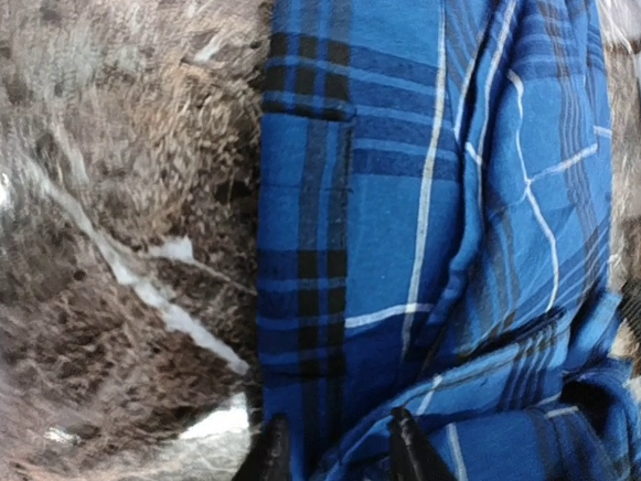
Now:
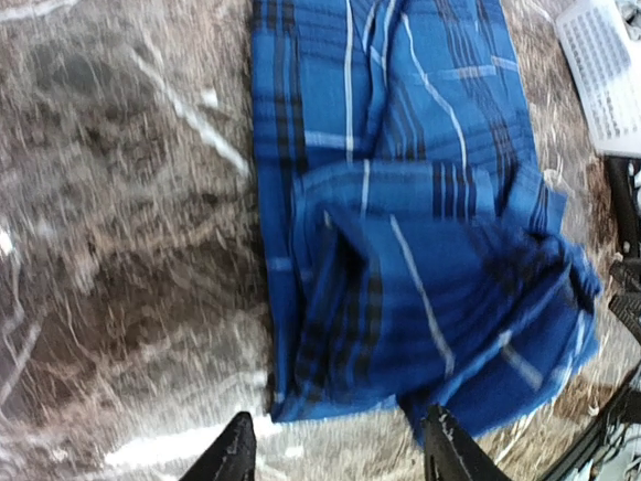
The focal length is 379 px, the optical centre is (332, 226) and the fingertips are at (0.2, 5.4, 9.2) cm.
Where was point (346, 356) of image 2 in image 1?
out of view
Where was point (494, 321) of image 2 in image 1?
out of view
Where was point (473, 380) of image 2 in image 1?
out of view
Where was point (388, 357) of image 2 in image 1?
out of view
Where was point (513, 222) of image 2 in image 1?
[575, 361]
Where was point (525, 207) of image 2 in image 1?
[592, 340]
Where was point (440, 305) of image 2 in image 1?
out of view
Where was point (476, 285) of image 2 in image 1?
out of view
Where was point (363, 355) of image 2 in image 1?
out of view
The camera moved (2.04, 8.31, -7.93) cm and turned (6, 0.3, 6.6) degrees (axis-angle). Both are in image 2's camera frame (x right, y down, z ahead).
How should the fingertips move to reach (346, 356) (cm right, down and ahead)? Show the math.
In image 1: out of view, so can't triangulate
Depth by eye ≈ 14.3 cm
Right of the camera ≈ 0.6 cm
Down from the camera ≈ 5.1 cm
From the fingertips = (right, down, depth) - fingertips = (0.6, 5.1, 14.3) - (0.2, 5.4, 9.2) = (0.4, -0.3, 5.1) cm
Between the fingers? no
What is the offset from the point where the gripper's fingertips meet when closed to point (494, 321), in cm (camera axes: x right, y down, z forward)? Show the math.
In image 1: out of view, so can't triangulate
Depth by eye ≈ 13.9 cm
Right of the camera ≈ 6.5 cm
Down from the camera ≈ 3.8 cm
From the fingertips = (right, down, depth) - fingertips = (6.5, 3.8, 13.9) - (0.2, 5.4, 9.2) = (6.3, -1.6, 4.7) cm
Between the fingers? no
